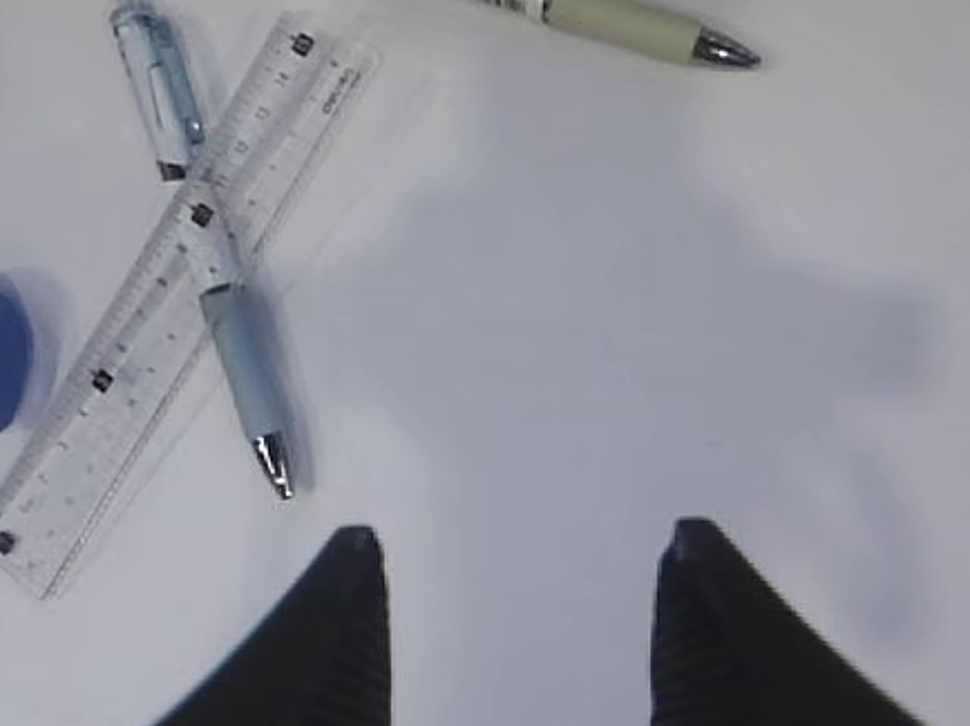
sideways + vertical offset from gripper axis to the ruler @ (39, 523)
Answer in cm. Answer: Left: 12.0 cm / down: 9.2 cm
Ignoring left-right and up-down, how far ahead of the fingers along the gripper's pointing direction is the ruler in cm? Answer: 14.2 cm
